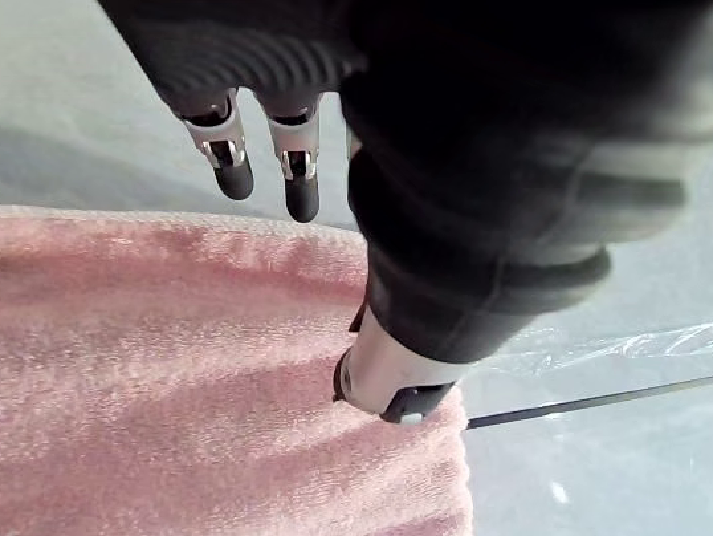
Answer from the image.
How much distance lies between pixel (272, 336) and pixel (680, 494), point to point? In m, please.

0.355 m.

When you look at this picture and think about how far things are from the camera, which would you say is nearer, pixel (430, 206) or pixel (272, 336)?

Pixel (430, 206).

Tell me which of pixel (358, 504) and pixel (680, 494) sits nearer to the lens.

Pixel (358, 504).

